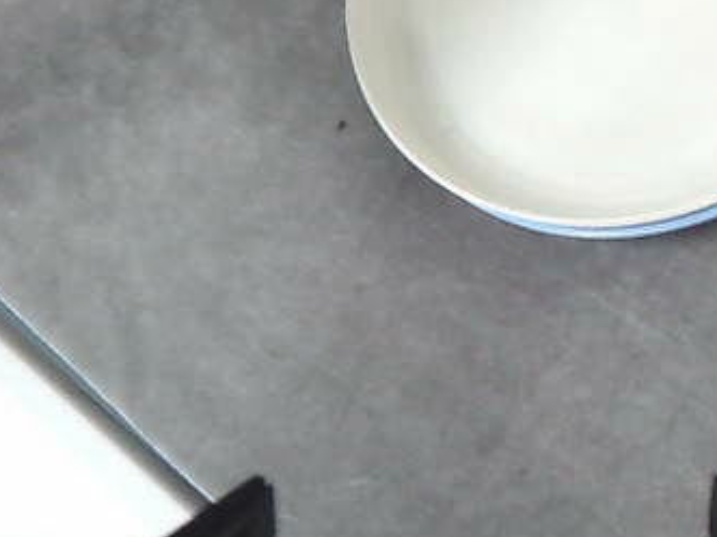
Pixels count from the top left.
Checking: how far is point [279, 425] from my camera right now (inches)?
Point [279, 425] sits about 15.0 inches away.
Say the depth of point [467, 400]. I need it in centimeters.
Around 34.6 centimeters.
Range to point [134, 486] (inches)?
I'd say 16.0 inches.
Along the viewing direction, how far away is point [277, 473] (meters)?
0.376 meters from the camera.
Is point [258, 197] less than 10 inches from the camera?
no
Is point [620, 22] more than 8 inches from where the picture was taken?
yes
